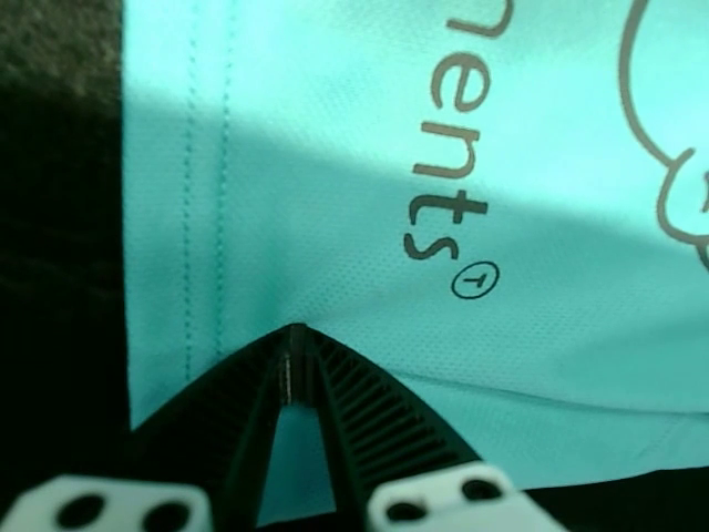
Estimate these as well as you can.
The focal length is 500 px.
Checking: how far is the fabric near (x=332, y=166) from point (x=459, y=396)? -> 7.9 centimetres
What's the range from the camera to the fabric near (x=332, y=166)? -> 12.0 centimetres
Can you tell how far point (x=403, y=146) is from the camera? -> 12.2 centimetres
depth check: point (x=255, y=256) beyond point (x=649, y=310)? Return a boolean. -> false
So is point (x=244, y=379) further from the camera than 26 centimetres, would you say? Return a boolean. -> false
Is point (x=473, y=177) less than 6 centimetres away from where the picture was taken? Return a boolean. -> false
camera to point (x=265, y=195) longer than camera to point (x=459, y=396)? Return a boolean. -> false
